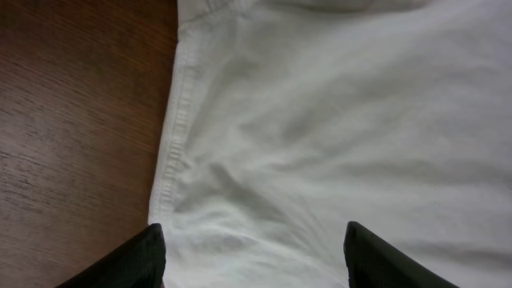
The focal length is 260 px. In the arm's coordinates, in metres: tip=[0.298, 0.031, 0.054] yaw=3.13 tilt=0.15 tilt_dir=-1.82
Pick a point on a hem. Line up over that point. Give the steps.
Hem: at (177, 128)
Where the gripper would land: (251, 168)
Offset right in the picture: about -0.042 m
Offset up in the picture: about 0.025 m
Picture right, in the arm's axes = (cos(yaw), sin(yaw)) = (cos(3.13), sin(3.13)) = (-1.000, 0.012)
Picture up, in the arm's axes = (-sin(yaw), cos(yaw)) = (-0.012, -1.000)
Move = offset right * picture right + offset up * picture up = -0.042 * (-1.000, 0.012) + 0.025 * (-0.012, -1.000) = (0.042, -0.026) m
Goal = tip + move = (0.298, 0.031) + (0.042, -0.026) = (0.340, 0.005) m
Length of the move = sqrt(0.042^2 + (-0.026)^2) = 0.049 m
Lined up to begin with (within 0.02 m)? 0.049 >= 0.02, so no
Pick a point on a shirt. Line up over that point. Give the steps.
Shirt: at (336, 120)
Where the gripper would land: (251, 168)
Offset right in the picture: about 0.048 m
Offset up in the picture: about 0.030 m
Picture right, in the arm's axes = (cos(yaw), sin(yaw)) = (cos(3.13), sin(3.13)) = (-1.000, 0.012)
Picture up, in the arm's axes = (-sin(yaw), cos(yaw)) = (-0.012, -1.000)
Move = offset right * picture right + offset up * picture up = 0.048 * (-1.000, 0.012) + 0.030 * (-0.012, -1.000) = (-0.048, -0.029) m
Goal = tip + move = (0.298, 0.031) + (-0.048, -0.029) = (0.250, 0.002) m
Length of the move = sqrt((-0.048)^2 + (-0.029)^2) = 0.056 m
Lined up to begin with (within 0.02 m)? 0.056 >= 0.02, so no
